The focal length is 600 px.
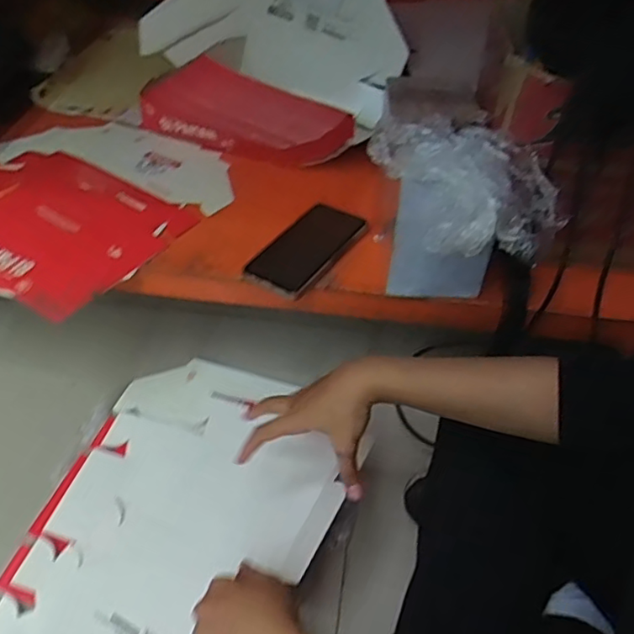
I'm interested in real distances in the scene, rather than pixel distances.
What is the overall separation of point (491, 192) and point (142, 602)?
1.734 ft

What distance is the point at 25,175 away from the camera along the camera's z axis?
81.9 cm

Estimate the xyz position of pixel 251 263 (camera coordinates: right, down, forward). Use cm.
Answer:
(-7.6, -6.2, 69.7)

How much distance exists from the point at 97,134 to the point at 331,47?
1.221 ft

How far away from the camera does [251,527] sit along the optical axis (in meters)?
0.63

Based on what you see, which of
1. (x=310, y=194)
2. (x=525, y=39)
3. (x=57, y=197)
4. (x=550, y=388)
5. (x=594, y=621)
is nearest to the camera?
(x=550, y=388)

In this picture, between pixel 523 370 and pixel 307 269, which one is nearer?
pixel 523 370

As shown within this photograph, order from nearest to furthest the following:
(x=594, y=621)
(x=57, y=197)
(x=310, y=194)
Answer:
(x=594, y=621)
(x=57, y=197)
(x=310, y=194)

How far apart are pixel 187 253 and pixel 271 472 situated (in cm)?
27.1

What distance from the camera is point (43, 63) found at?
978 mm

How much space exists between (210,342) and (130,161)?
0.940 ft

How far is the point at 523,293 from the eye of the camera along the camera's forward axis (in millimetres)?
641

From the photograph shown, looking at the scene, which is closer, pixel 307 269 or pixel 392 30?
pixel 307 269

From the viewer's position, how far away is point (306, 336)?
904 mm

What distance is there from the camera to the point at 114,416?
0.78m

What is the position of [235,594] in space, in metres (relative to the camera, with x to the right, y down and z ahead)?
(-0.066, 0.227, 0.487)

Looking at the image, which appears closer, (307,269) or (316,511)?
(316,511)

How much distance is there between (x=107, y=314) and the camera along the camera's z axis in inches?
34.49

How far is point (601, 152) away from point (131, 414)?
2.037ft

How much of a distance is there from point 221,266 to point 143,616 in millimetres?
372

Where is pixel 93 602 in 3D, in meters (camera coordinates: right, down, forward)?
(-0.229, 0.293, 0.612)

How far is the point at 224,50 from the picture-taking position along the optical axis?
840 millimetres

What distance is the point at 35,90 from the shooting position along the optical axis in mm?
976
